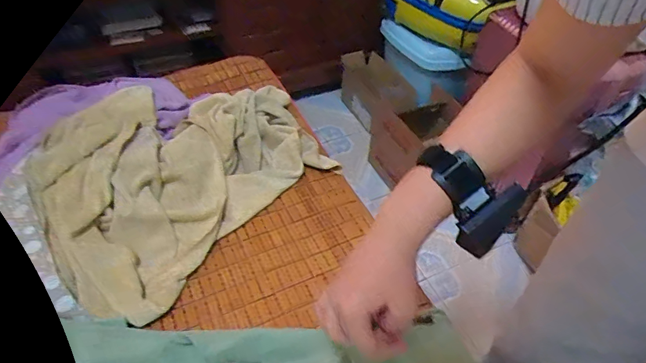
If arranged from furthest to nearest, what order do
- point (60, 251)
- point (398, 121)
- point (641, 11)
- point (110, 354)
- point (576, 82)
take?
point (398, 121) → point (60, 251) → point (110, 354) → point (576, 82) → point (641, 11)

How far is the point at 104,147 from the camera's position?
2.041 ft

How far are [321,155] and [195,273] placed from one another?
276 mm

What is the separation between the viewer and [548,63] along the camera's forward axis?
35.7 cm

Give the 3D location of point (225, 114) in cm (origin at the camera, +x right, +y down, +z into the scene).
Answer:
(-15.7, -10.8, 70.6)

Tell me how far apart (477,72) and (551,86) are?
98.7 centimetres

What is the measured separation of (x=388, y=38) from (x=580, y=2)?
50.12 inches

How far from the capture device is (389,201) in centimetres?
40.0

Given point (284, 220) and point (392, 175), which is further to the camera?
point (392, 175)

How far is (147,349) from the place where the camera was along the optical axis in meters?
0.494

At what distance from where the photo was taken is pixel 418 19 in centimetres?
135.8

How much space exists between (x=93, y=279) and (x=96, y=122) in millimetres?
241

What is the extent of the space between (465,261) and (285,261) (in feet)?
1.814

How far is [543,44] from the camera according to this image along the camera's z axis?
35.4 cm

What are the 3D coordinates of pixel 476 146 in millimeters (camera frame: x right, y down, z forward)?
(131, -30, 375)

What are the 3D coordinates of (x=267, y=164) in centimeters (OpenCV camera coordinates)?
(-8.9, -2.8, 69.6)

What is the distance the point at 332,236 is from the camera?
2.086 ft

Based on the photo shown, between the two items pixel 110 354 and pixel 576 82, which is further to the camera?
pixel 110 354

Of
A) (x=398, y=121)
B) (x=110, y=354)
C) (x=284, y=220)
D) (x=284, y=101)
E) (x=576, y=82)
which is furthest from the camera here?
(x=398, y=121)

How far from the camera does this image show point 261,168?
0.695 meters

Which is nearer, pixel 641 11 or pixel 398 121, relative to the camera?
pixel 641 11

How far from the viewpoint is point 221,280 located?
58.2 centimetres

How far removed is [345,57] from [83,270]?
1335 mm
